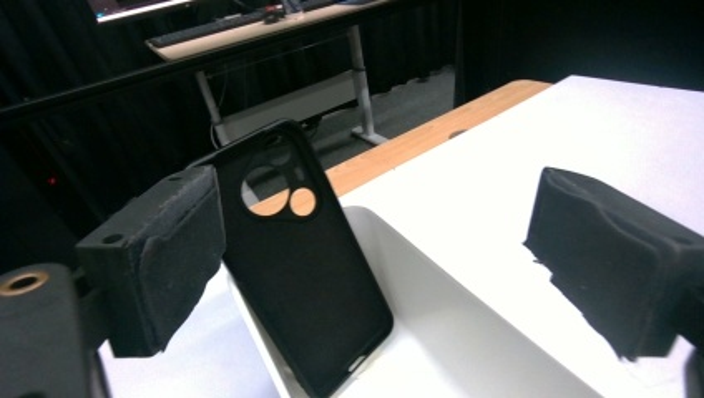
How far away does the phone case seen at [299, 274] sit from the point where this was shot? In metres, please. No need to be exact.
Roughly 0.22 m from the viewpoint.

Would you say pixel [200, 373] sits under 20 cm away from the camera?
no

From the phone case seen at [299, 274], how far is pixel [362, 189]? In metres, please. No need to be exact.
I get 0.22 m.

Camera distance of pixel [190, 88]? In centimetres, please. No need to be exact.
Close to 176 cm.

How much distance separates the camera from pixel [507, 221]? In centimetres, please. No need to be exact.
That's 34 cm.

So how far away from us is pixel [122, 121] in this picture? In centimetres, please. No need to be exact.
167 cm from the camera.

